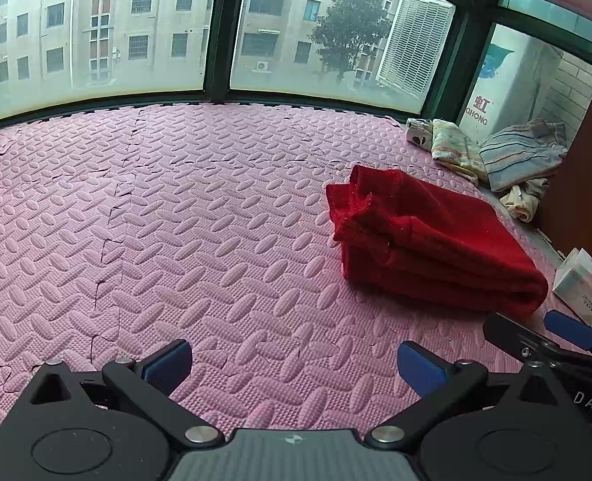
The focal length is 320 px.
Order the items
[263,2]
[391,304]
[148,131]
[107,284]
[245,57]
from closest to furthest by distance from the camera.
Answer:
[107,284] → [391,304] → [148,131] → [263,2] → [245,57]

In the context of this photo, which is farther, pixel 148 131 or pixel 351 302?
pixel 148 131

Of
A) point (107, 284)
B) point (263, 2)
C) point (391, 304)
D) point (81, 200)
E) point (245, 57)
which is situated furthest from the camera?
point (245, 57)

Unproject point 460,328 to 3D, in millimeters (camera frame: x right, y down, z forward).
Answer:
(157, 81, 266)

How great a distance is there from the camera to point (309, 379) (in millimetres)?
206

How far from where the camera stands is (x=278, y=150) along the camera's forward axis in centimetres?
48.1

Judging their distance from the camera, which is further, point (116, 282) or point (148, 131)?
point (148, 131)

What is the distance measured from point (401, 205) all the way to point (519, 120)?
98.4 cm

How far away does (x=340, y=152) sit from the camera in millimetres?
520

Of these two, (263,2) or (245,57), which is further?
(245,57)

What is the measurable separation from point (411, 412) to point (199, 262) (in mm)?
240

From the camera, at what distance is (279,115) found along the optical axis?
619 millimetres

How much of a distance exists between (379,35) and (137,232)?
0.730 meters

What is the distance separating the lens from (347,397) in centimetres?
19.8

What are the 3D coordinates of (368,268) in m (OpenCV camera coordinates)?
(0.062, 0.023, 0.266)

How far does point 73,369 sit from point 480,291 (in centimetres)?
35.1

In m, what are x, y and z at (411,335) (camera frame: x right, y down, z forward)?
(0.099, 0.079, 0.251)

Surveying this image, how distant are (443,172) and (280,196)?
35.9 cm

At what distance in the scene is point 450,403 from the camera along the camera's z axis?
6.6 centimetres

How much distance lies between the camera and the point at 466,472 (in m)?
0.040

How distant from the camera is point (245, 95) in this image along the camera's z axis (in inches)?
26.47

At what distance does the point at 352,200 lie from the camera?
0.278 m

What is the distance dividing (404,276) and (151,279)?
215 millimetres
